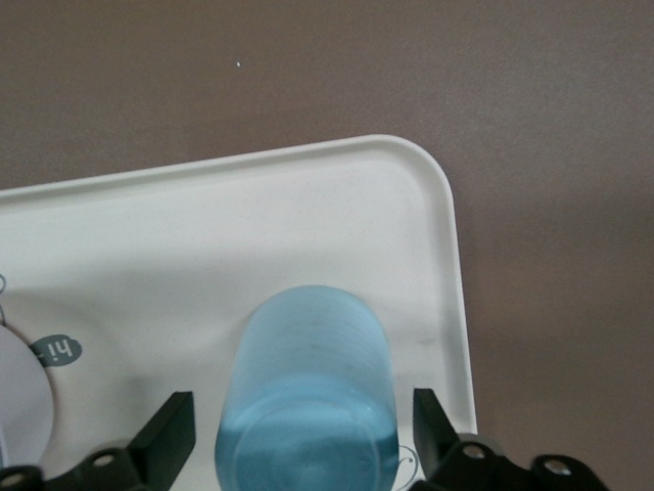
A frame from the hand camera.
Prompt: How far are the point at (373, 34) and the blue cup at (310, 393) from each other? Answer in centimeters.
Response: 15.8 centimeters

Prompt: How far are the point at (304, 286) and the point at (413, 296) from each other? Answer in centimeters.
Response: 5.4 centimeters

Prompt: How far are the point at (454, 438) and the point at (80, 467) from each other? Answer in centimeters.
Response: 10.3 centimeters

